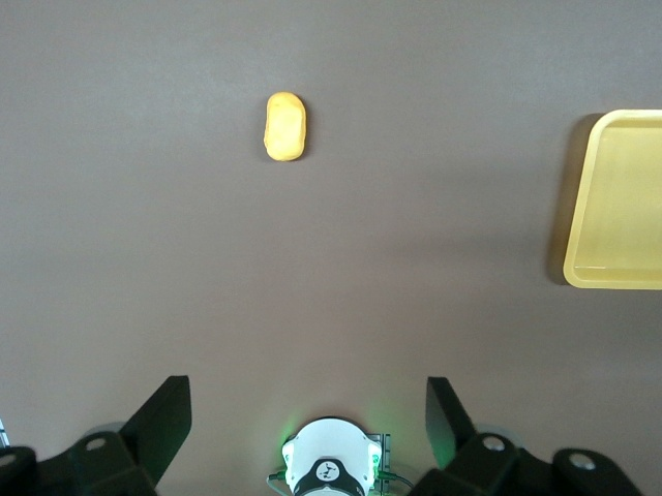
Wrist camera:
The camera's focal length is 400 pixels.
Please tell me the depth of pixel (589, 248) as seen from the camera. Answer in centimeters. Answer: 61.6 cm
Locate a potato and estimate the distance from the camera (centimeters). Answer "none" if you can't see it. Answer: (284, 127), 53.6 cm
Find the tray and give the pixel. Answer "none" if you can't see it. Answer: (622, 196)
